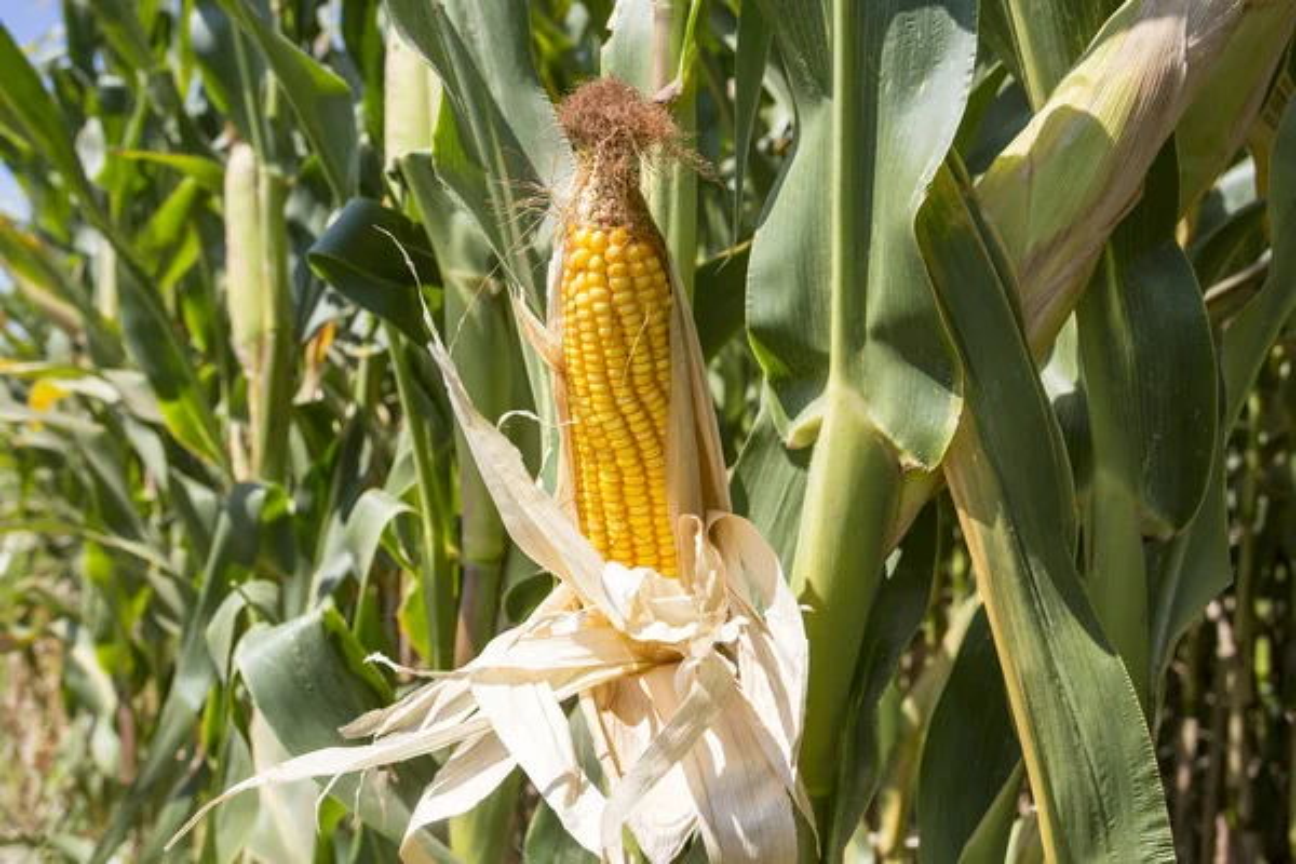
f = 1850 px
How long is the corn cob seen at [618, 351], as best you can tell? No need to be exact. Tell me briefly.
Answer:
Roughly 8 inches at its longest.
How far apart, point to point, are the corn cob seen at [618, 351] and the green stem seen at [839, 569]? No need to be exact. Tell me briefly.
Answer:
My estimate is 5 inches.
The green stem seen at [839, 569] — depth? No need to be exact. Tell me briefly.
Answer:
Close to 31 inches.
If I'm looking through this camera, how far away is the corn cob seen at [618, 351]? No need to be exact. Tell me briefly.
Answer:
It's 31 inches away.
